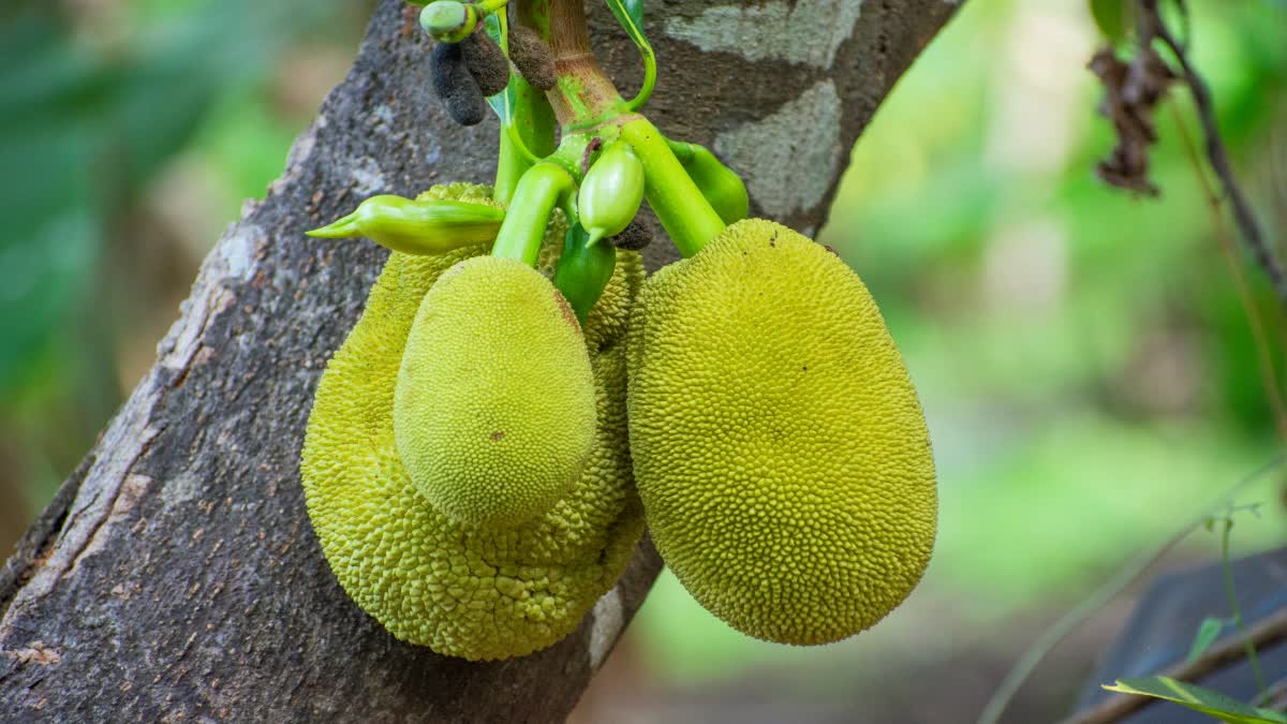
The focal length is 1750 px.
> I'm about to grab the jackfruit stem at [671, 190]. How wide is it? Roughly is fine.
Approximately 33 mm.
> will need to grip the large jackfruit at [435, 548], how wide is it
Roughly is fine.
Approximately 220 mm.
